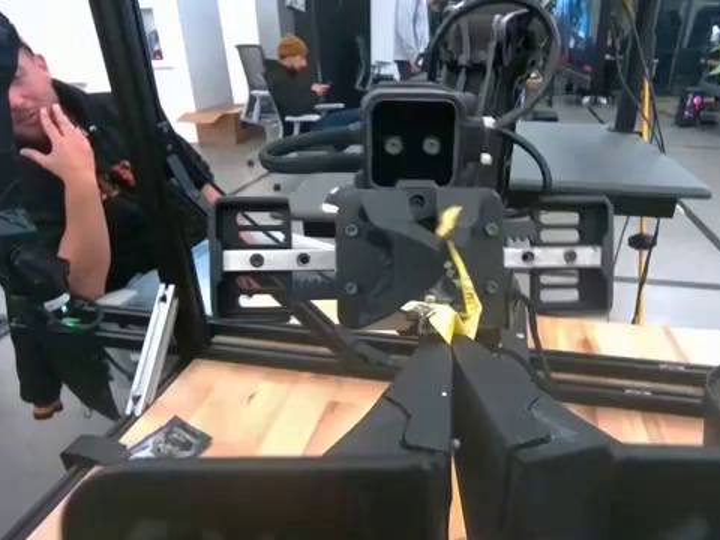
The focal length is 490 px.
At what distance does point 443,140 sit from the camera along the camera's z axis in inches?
9.07

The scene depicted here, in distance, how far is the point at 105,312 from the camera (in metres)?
0.725

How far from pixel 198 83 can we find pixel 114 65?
4433 mm

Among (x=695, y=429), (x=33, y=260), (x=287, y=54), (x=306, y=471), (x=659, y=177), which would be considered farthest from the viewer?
(x=287, y=54)

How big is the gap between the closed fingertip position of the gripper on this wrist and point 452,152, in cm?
14.9

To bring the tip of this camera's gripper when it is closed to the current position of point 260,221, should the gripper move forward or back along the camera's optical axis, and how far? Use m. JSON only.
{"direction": "forward", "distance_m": 0.117}

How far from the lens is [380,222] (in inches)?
7.49

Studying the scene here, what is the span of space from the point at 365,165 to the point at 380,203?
0.141ft

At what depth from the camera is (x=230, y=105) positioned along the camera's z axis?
475.7 centimetres

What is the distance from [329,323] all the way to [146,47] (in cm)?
34.6

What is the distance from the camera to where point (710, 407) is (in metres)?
0.397

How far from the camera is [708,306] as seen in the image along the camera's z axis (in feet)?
7.340

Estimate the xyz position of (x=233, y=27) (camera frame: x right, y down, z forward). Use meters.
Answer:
(-1.160, -2.247, 4.612)

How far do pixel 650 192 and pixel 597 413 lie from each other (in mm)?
451

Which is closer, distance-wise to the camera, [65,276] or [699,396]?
[699,396]

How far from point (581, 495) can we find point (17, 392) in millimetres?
2307

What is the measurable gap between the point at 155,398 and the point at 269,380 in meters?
0.130

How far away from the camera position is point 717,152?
4.821 meters

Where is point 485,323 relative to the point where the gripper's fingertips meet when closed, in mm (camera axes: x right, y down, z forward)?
(34, 4, 96)

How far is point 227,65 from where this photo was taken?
4723 millimetres

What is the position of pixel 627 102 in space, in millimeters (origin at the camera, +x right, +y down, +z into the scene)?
(661, -413, 1141)

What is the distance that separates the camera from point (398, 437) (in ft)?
0.200

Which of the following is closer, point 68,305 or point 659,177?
point 68,305

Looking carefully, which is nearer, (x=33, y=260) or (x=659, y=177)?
(x=33, y=260)

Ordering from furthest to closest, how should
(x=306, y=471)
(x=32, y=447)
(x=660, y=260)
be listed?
(x=660, y=260)
(x=32, y=447)
(x=306, y=471)

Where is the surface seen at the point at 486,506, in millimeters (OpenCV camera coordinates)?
(19, 36, 72)

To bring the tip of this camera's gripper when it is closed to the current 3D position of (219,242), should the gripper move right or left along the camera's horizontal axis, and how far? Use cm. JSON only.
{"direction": "left", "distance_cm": 8.0}
